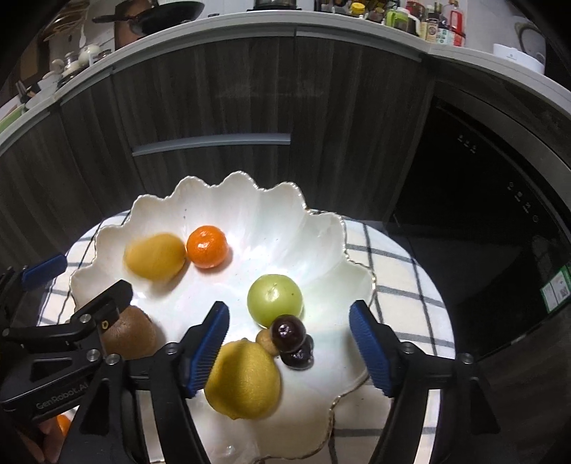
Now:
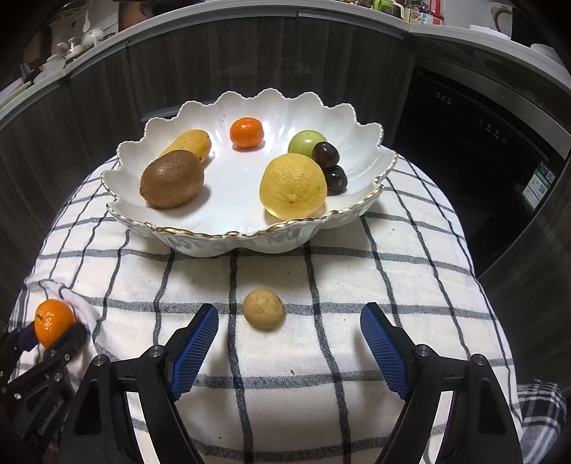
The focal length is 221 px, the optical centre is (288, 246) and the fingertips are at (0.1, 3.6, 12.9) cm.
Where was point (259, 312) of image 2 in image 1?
out of view
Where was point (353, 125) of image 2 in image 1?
[339, 257]
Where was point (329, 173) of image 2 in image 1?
[289, 356]
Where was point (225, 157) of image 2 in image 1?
[186, 281]
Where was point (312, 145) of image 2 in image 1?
[273, 314]
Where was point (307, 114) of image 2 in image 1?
[282, 216]
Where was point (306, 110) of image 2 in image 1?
[282, 208]
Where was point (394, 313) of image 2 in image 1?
out of view
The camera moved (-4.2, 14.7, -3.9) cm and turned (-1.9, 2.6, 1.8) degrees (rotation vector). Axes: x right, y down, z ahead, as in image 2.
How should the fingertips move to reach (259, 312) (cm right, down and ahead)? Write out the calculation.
Match in image 1: out of view, so can't triangulate
Depth by eye ≈ 13.1 cm
Right of the camera ≈ -1.8 cm
Down from the camera ≈ 4.1 cm
Offset = (right, down, depth) − fingertips = (-1.8, 4.1, 13.1) − (0.1, 3.6, 12.9) = (-1.9, 0.5, 0.2) cm
Between the fingers? yes
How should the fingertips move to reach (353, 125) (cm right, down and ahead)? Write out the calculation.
Match in image 1: (339, 257)
Lens distortion: too large to triangulate
Depth by eye ≈ 22.9 cm
Right of the camera ≈ 7.8 cm
Down from the camera ≈ -14.6 cm
Offset = (right, down, depth) − fingertips = (7.8, -14.6, 22.9) − (0.1, 3.6, 12.9) = (7.7, -18.2, 10.0) cm
Between the fingers? no
